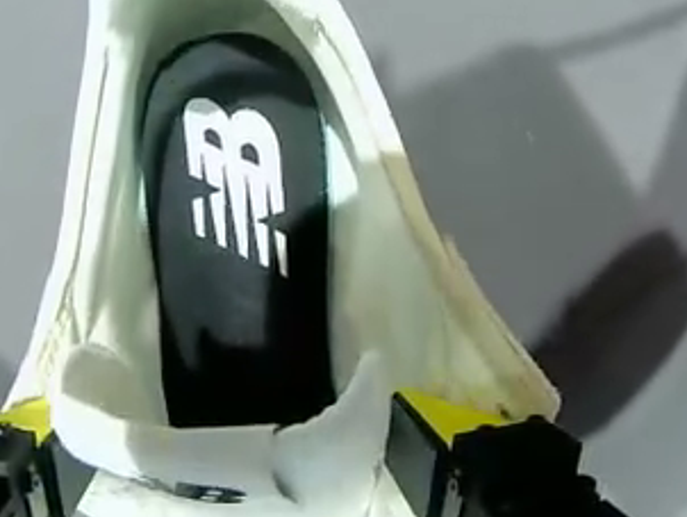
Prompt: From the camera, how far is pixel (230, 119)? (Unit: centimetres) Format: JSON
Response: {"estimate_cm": 14.6}

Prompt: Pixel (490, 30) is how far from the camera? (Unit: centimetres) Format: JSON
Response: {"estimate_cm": 19.8}

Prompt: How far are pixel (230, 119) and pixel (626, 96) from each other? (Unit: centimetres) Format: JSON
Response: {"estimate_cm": 19.7}

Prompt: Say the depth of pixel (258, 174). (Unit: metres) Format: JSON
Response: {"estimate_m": 0.151}

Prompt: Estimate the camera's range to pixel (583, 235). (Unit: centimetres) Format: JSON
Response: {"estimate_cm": 20.7}

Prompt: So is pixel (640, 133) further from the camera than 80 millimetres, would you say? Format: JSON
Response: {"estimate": true}

